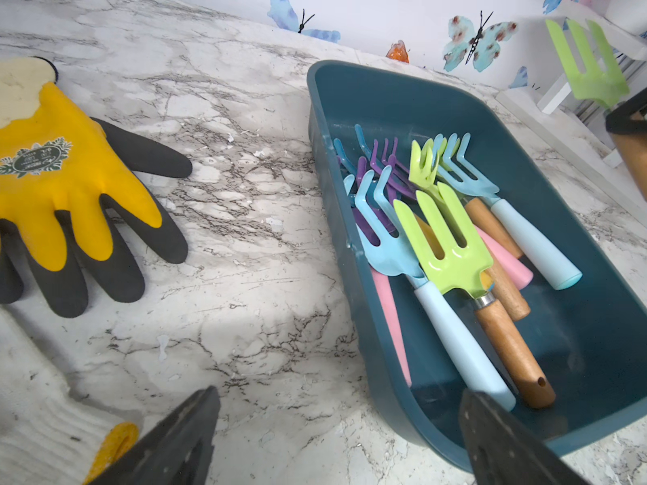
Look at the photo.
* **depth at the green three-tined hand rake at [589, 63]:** 258 millimeters
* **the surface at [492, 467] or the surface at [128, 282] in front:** the surface at [492, 467]
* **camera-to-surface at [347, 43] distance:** 527 millimeters
